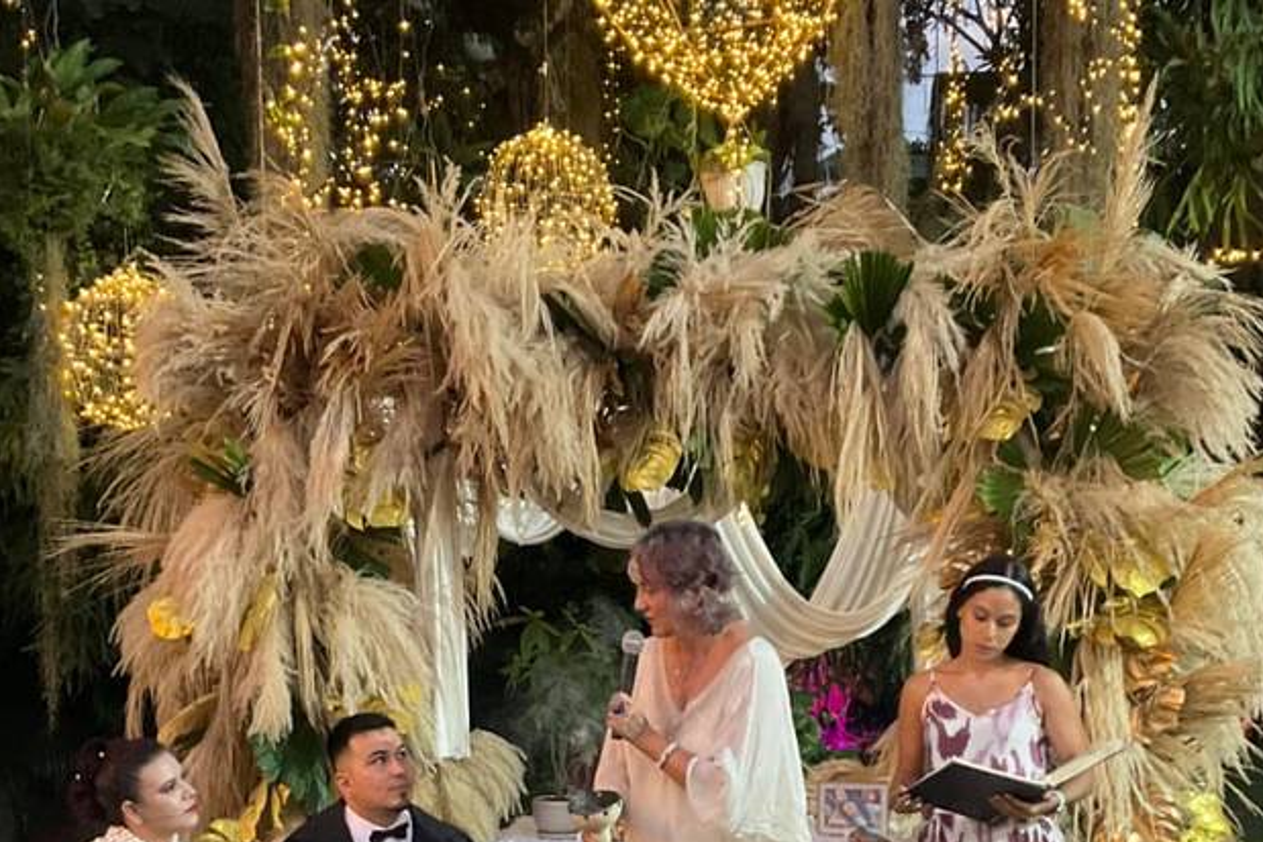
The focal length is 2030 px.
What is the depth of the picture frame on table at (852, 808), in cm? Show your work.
Edge pixels: (809, 808), (886, 808)
True size: about 23.8 cm
Apparent size = 886 - 809 = 77 px
Depth = focal length * true size / apparent size = 2030 * 23.8 / 77 = 627.5 cm
